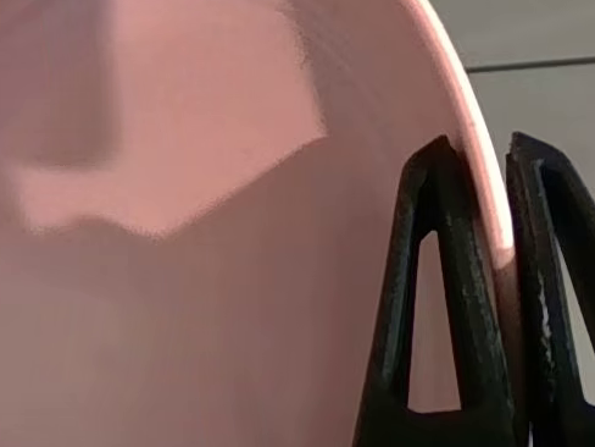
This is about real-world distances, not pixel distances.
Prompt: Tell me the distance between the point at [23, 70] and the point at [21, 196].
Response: 1.2 inches

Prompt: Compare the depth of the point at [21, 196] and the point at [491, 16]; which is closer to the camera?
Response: The point at [21, 196]

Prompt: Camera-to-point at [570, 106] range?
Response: 15.2 inches

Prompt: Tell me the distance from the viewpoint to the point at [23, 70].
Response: 8.0 inches

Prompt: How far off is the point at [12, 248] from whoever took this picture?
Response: 8.3 inches

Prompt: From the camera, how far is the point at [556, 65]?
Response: 15.5 inches

